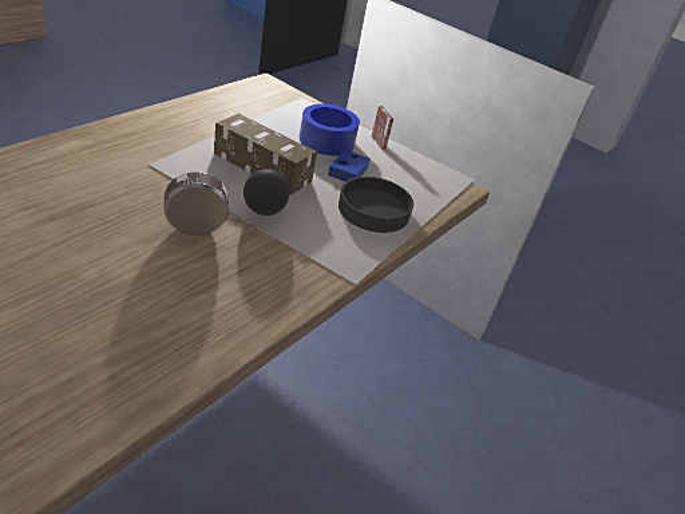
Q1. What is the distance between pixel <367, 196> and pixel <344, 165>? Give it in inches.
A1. 3.5 inches

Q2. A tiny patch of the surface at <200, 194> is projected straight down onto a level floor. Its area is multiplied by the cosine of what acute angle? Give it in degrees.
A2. 89 degrees

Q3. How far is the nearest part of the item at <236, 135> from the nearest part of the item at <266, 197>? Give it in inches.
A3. 1.3 inches

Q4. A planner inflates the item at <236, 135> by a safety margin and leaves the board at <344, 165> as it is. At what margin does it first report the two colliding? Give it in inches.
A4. 1.5 inches

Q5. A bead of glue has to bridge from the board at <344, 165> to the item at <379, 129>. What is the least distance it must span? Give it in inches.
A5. 2.9 inches

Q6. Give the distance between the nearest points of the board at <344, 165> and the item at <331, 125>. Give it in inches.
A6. 0.4 inches

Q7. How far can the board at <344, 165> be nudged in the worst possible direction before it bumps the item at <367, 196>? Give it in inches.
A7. 0.6 inches

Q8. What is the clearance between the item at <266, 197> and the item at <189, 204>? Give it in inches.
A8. 1.3 inches

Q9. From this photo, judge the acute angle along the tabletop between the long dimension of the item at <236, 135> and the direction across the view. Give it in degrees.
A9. 33 degrees

